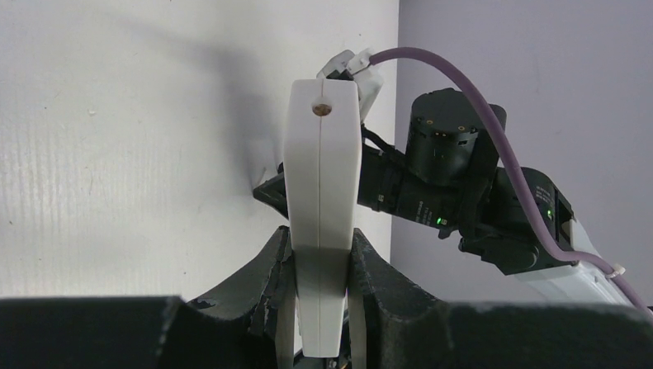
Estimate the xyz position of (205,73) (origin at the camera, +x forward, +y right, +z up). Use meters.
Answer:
(0.329, -0.113, 0.105)

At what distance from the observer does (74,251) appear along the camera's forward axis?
237 millimetres

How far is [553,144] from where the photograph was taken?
2.385 ft

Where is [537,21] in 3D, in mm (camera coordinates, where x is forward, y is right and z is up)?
(721, 441, 340)

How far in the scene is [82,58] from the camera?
234mm

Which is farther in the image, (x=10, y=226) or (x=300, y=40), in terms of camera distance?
(x=300, y=40)

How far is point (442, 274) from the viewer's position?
2.857ft

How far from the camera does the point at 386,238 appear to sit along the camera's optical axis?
82.6 centimetres

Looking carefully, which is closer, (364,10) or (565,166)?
(364,10)

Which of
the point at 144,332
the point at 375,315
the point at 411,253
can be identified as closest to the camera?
the point at 144,332

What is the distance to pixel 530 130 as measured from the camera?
74.5 cm

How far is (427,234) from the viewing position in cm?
87.7

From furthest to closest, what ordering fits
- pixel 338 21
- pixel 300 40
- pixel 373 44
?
1. pixel 373 44
2. pixel 338 21
3. pixel 300 40

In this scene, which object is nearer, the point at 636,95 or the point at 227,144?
the point at 227,144

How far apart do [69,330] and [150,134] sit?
287mm

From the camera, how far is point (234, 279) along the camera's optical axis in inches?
3.42

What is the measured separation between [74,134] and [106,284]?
0.11 m

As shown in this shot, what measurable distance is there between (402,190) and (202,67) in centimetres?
21.6

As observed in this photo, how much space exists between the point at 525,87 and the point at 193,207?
0.73 meters

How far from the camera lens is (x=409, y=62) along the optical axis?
0.83 m

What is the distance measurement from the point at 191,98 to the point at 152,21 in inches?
2.67

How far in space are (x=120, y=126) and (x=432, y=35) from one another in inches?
29.79

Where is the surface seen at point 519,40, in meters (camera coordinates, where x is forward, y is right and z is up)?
(0.739, 0.414, 0.309)
